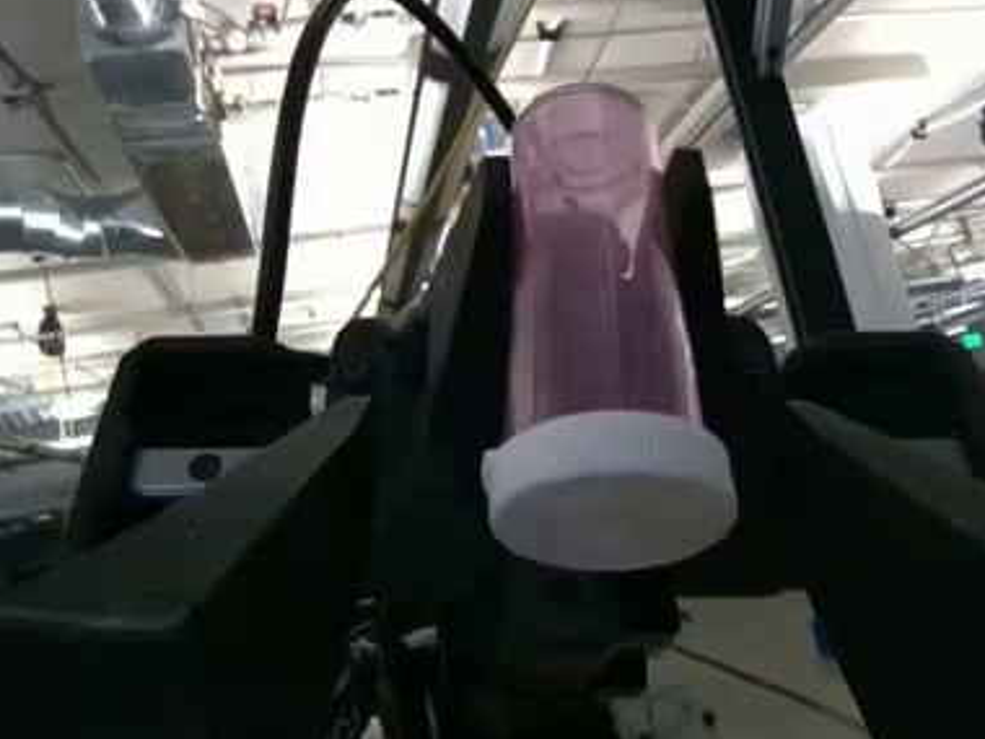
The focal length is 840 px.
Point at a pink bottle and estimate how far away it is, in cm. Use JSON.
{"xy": [607, 473], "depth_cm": 7.8}
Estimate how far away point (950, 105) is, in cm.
417.8
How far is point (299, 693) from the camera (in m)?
0.079
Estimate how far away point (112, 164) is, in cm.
337.1
